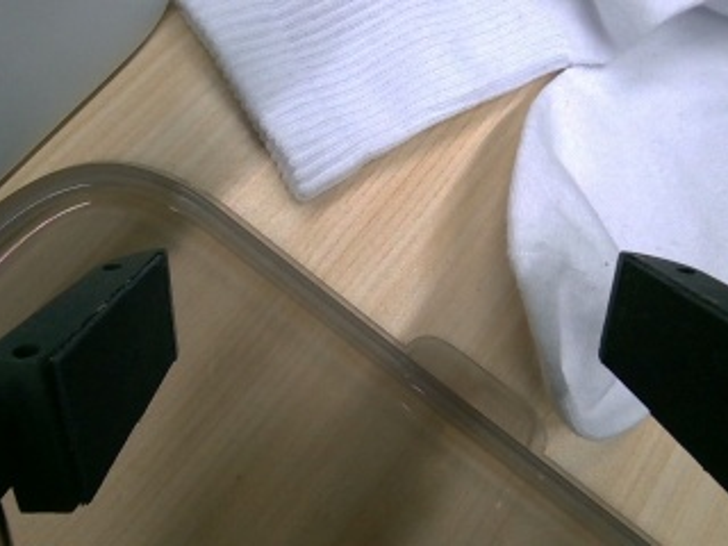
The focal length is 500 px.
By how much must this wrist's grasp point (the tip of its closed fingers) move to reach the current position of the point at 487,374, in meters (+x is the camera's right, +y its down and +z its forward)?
(0.025, 0.019, 0.017)

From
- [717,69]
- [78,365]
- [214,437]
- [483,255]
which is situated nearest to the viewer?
[78,365]

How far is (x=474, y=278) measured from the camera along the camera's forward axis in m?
0.136

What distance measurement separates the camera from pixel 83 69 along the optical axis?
0.115 metres

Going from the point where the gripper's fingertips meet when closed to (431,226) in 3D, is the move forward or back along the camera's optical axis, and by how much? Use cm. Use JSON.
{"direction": "forward", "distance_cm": 2.4}

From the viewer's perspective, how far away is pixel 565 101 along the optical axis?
0.507ft

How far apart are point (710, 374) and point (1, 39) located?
0.134 meters

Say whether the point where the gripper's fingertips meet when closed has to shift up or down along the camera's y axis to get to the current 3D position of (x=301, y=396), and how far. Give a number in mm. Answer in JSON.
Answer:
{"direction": "down", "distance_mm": 23}

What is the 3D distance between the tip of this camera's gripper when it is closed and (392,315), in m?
0.017

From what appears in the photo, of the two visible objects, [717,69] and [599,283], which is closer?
[599,283]

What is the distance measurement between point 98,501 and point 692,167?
191 millimetres

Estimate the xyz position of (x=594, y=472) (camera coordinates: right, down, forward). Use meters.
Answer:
(0.061, 0.053, 0.131)

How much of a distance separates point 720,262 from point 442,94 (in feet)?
0.326

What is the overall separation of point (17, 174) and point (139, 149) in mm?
29

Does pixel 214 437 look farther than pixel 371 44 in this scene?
No

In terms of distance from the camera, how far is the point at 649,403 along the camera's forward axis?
0.090m

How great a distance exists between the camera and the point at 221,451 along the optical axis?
4.54 inches

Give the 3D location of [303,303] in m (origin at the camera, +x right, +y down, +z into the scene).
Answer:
(-0.015, 0.008, 0.125)

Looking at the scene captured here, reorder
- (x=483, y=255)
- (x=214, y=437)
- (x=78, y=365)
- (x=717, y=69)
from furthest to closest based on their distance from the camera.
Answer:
1. (x=717, y=69)
2. (x=483, y=255)
3. (x=214, y=437)
4. (x=78, y=365)

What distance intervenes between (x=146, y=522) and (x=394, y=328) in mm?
73

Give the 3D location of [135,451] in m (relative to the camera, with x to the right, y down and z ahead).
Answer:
(-0.053, 0.041, 0.112)

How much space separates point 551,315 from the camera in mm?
137

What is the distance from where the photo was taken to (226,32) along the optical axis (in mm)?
137

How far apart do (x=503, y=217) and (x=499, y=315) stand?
0.093 feet

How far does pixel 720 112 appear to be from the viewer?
0.542 feet

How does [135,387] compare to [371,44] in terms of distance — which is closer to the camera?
[135,387]

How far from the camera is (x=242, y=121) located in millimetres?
134
